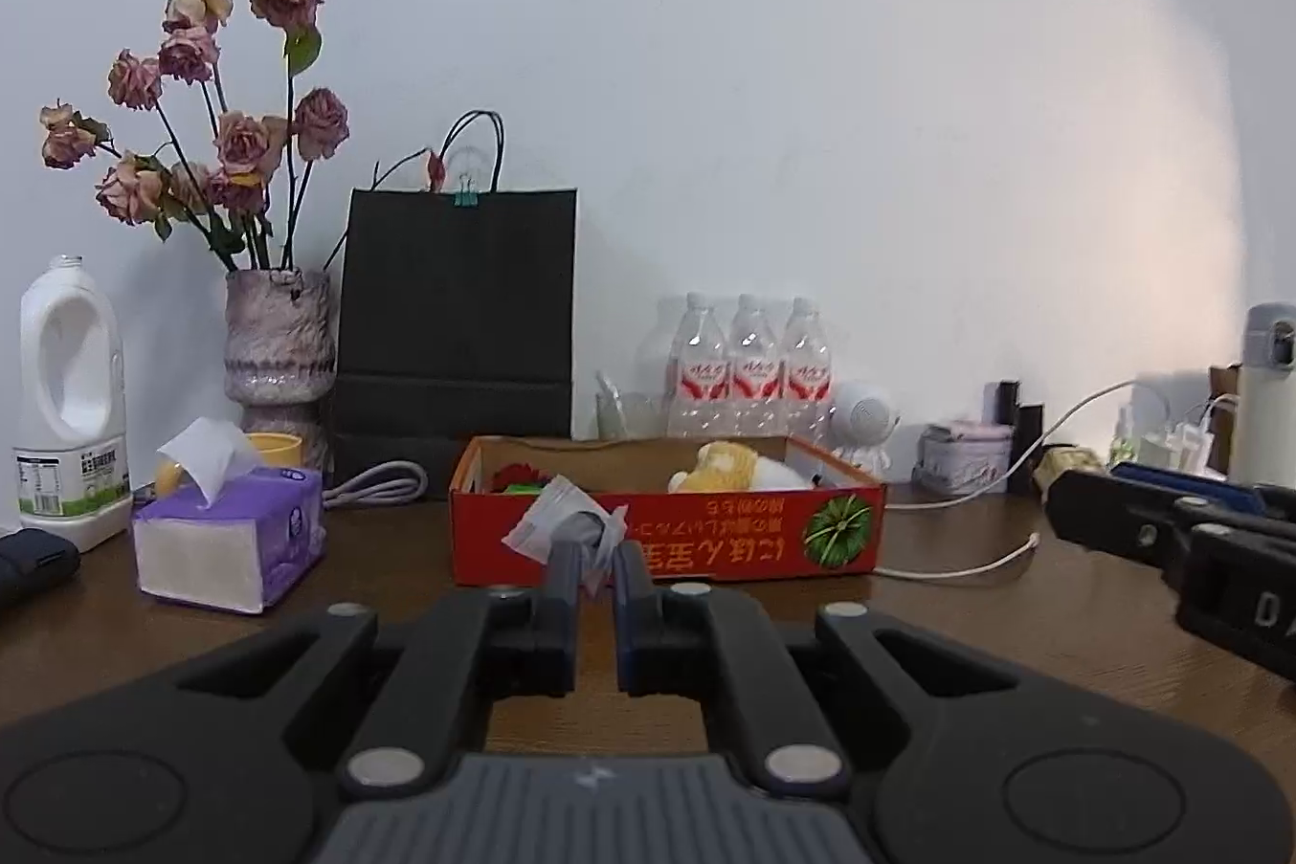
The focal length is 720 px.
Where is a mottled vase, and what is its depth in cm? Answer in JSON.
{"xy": [279, 349], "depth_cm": 72.9}
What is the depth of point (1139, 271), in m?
0.866
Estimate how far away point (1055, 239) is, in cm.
85.9
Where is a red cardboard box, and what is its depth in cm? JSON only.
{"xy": [827, 530], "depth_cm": 51.9}
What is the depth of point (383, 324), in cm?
73.8
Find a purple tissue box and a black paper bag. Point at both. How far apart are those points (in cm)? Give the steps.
Purple tissue box: at (236, 552), depth ≈ 40.7 cm
Black paper bag: at (455, 298), depth ≈ 74.1 cm
Offset in the image plane ≈ 21.3 cm
Depth offset = 74.1 - 40.7 = 33.4 cm
Straight-line distance = √(offset in the image plane² + depth offset²) = √(21.3² + 33.4²) = 39.6 cm
